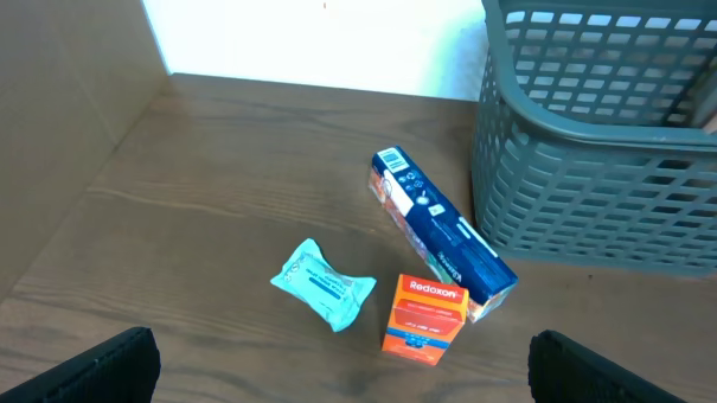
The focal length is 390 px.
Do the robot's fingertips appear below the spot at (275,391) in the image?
No.
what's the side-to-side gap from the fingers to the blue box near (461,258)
Around 0.148 metres right.
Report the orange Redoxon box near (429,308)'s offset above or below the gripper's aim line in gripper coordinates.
Move the gripper 0.168 metres down.
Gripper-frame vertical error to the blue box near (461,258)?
You'd move 0.187 metres down.
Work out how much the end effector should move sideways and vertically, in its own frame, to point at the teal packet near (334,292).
Go 0.009 metres left and 0.232 metres down.
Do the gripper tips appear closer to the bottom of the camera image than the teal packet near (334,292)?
Yes.
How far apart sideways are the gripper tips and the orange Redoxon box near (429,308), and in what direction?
It's 0.083 metres right.
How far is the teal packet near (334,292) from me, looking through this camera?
0.487 metres or so.
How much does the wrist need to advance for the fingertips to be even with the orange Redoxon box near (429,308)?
Approx. 0.216 metres.
